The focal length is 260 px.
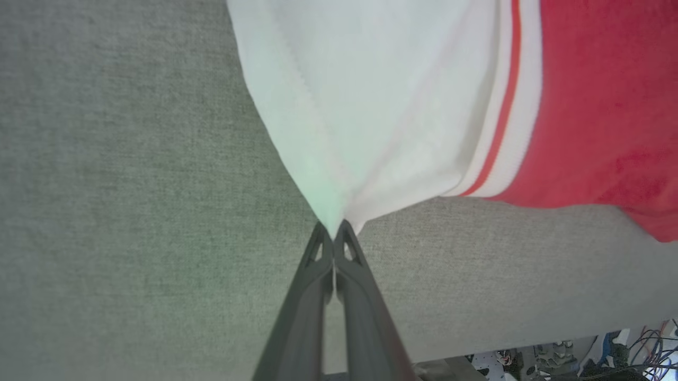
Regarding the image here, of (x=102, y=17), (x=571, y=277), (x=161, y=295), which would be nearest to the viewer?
(x=102, y=17)

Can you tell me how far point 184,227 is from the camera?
0.116 m

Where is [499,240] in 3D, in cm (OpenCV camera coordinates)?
(8.8, 3.3, 14.0)

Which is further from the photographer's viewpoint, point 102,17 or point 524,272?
point 524,272

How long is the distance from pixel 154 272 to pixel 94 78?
0.285 feet

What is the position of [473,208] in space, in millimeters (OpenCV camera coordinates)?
(69, 14, 132)

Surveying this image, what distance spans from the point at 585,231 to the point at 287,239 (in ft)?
0.564

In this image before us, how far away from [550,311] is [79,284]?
0.882 feet

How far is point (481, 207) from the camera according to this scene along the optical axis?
13.3 centimetres

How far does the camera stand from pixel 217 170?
110 mm

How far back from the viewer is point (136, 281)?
0.396 ft

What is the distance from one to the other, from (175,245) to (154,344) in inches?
2.57

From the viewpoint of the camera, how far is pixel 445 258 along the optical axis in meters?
0.139

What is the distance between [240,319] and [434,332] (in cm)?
11.4

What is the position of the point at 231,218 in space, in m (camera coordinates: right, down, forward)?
(-0.048, 0.017, 0.117)

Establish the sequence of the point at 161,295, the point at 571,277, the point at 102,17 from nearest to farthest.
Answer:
1. the point at 102,17
2. the point at 161,295
3. the point at 571,277

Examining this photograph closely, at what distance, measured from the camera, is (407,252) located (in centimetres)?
13.5

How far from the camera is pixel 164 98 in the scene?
3.97 inches

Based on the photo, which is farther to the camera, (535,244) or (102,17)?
(535,244)

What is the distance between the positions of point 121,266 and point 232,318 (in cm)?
5.9

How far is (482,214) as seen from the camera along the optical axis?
13.4 cm

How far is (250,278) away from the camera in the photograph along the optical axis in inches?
5.04

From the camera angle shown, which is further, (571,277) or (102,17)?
(571,277)
